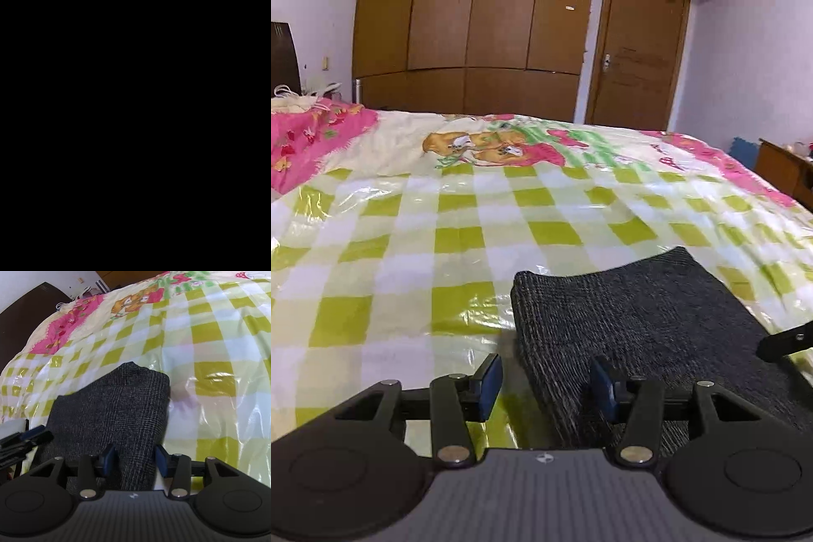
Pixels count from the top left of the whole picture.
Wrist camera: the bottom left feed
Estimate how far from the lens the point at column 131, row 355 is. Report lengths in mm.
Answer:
303 mm
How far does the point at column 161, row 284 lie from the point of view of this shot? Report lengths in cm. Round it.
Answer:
52 cm
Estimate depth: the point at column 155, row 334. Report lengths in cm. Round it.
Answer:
30 cm
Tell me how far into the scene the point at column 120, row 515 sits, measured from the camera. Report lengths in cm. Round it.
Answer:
4 cm
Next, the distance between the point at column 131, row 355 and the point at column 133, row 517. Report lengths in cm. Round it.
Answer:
30 cm
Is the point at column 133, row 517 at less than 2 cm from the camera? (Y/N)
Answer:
N
